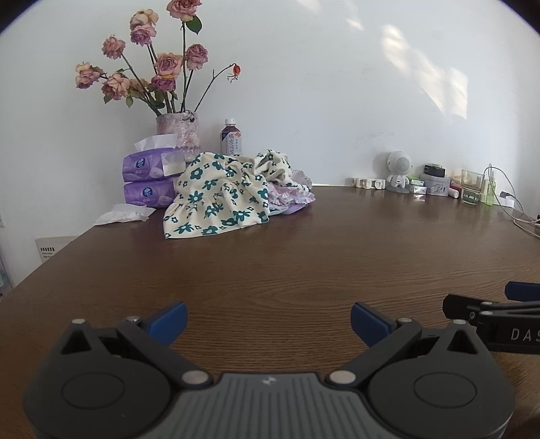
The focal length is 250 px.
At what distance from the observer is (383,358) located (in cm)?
6.7

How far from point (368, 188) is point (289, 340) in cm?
66.2

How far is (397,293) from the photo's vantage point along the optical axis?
0.240m

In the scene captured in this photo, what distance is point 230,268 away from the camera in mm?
299

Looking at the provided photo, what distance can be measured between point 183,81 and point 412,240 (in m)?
0.682

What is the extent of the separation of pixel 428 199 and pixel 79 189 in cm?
125.3

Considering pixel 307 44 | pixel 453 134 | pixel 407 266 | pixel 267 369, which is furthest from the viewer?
pixel 453 134

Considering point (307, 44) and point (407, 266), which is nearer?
point (407, 266)

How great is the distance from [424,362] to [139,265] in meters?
0.333

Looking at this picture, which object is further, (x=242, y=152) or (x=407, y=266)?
(x=242, y=152)

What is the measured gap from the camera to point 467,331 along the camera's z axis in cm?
7.0

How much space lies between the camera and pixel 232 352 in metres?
0.180

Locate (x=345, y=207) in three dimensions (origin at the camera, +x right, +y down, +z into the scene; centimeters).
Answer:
(16.7, -8.2, 53.5)

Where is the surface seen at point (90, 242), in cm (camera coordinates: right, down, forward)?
(-33.4, -0.3, 38.3)

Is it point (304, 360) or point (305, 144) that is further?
point (305, 144)

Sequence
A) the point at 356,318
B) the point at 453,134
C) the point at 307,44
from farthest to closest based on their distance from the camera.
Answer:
the point at 453,134 > the point at 307,44 > the point at 356,318

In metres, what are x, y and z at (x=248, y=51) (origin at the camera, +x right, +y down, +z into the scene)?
(-0.066, -0.597, 0.607)

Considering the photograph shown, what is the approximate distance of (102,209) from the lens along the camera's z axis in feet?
2.676

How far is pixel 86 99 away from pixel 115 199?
16.95 inches

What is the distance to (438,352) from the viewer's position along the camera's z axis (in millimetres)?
62

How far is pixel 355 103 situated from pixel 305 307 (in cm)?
71.5

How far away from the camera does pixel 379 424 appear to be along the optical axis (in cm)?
4.1

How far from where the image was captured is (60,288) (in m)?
0.246
